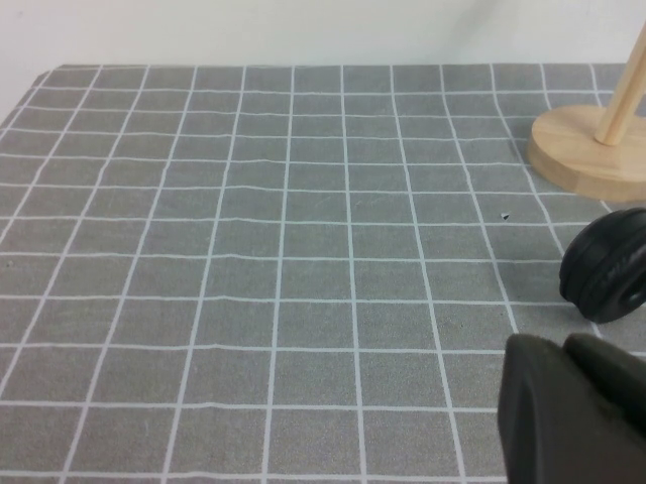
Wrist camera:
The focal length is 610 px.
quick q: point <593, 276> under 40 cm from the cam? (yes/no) Yes
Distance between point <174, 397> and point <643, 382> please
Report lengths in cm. Approximately 27.1 cm.
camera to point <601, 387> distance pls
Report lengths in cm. Looks like 9.4 cm.
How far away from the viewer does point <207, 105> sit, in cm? It's about 57.8 cm away.
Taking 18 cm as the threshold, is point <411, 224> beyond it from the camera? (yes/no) Yes
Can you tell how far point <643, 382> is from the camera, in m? That's 0.090 m.
